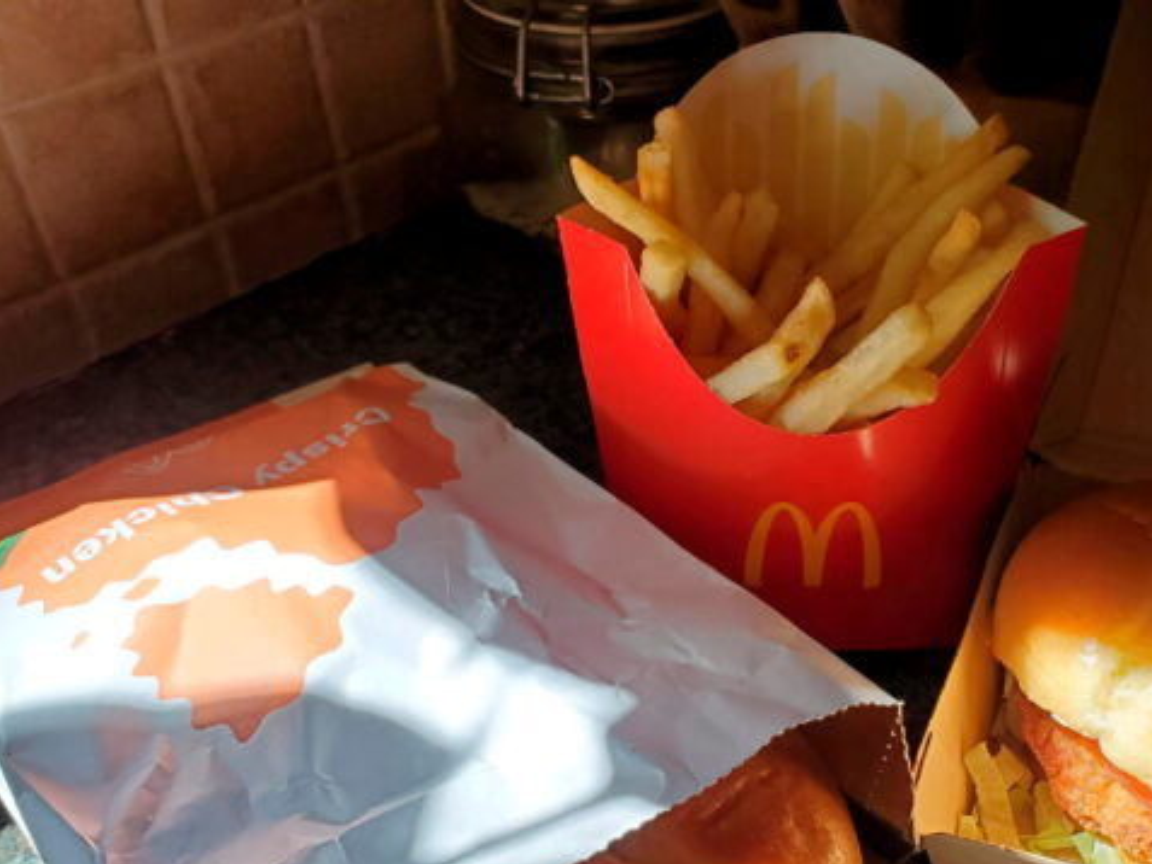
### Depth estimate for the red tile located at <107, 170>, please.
81 centimeters

